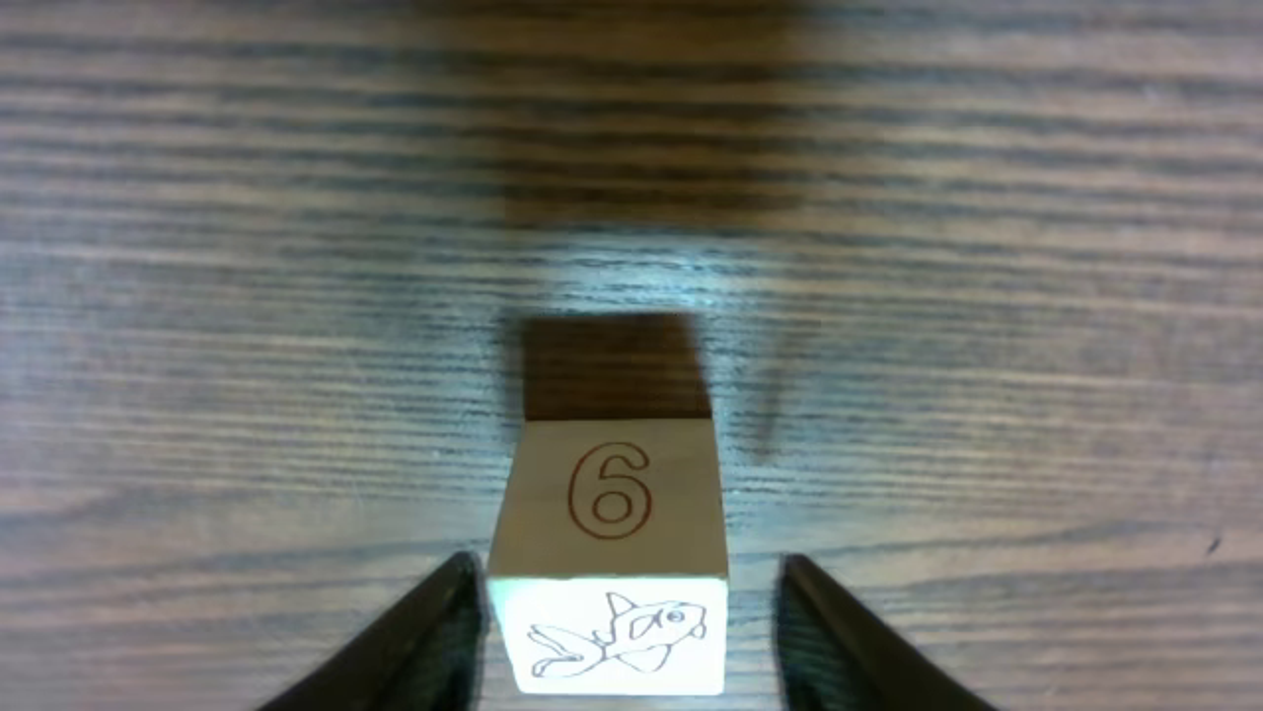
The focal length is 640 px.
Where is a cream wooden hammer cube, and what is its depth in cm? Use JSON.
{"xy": [606, 569], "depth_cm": 8.0}
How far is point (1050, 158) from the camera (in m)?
0.077
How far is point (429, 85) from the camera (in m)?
0.074
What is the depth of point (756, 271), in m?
0.087
